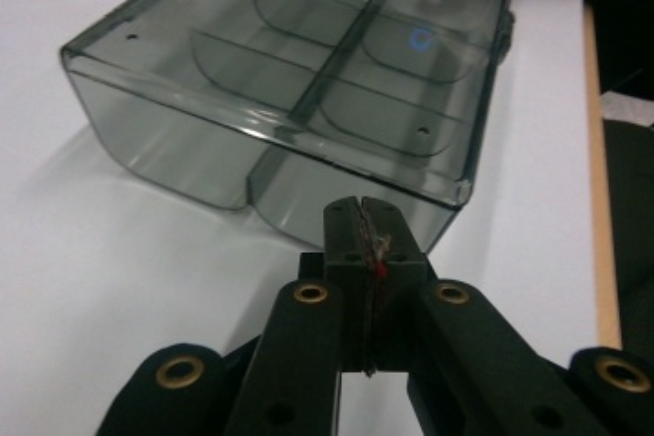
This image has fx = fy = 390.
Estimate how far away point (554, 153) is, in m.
0.186
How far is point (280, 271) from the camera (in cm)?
13.3
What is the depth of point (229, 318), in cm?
12.2
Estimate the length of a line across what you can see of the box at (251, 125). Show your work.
Real size ≈ 12.6 cm
Edge pixels: (93, 125), (484, 125)
Apparent size = 484 − 93 = 391 px
